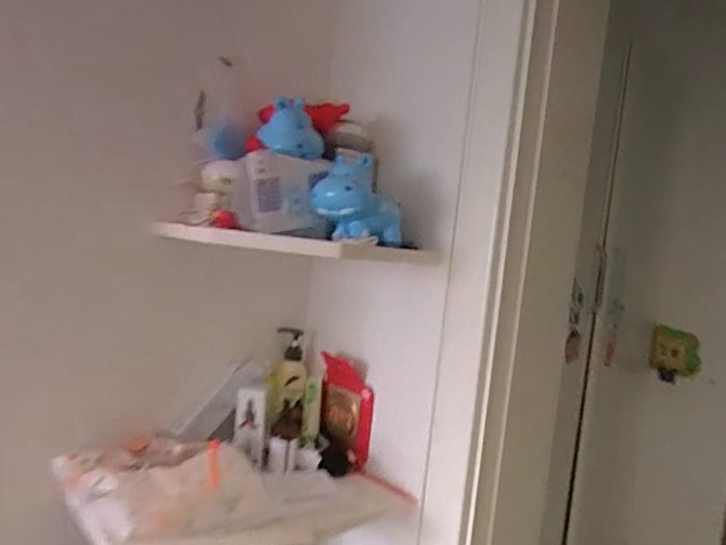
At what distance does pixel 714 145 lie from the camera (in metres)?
1.603

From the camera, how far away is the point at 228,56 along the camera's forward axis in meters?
0.824

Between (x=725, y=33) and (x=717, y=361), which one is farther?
(x=717, y=361)

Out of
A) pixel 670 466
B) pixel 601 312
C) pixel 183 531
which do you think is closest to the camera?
pixel 183 531

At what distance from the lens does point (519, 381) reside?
84.4 cm

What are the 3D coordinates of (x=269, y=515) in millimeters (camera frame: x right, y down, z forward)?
(-123, 318, 722)

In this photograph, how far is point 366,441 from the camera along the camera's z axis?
89.7 centimetres

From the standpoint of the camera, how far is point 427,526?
2.611 feet

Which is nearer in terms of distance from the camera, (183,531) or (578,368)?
(183,531)

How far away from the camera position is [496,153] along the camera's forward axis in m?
0.773

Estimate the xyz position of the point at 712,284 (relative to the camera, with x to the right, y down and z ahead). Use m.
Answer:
(1.081, 0.039, 1.707)

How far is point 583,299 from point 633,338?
22.59 inches

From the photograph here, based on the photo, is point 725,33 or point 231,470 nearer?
point 231,470

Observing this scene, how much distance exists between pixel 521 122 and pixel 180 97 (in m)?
0.508

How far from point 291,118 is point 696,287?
1.505 m

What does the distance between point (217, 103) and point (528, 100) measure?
50.2 centimetres

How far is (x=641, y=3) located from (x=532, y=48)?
78.0 cm

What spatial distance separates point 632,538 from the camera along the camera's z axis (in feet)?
5.560

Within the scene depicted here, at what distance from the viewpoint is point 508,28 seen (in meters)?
0.784

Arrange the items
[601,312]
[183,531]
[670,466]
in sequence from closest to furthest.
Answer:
[183,531]
[601,312]
[670,466]

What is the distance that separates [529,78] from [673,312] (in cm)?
130.9

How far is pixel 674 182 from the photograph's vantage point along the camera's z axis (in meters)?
1.674

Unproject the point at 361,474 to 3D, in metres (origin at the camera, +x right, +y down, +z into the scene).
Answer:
(-0.003, 0.323, 0.884)
